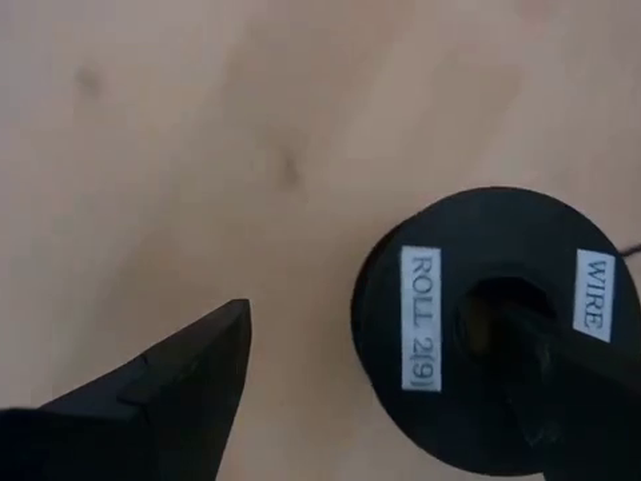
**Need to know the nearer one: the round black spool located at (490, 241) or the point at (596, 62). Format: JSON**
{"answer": "round black spool located at (490, 241)"}

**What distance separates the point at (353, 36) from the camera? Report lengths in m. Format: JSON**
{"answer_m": 0.13}

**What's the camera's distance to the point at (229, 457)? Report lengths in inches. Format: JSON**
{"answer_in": 5}

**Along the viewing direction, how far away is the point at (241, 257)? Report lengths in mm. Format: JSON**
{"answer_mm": 129}

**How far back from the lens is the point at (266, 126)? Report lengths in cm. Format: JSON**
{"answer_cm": 13}

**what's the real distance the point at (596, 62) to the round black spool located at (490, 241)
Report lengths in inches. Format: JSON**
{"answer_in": 3}

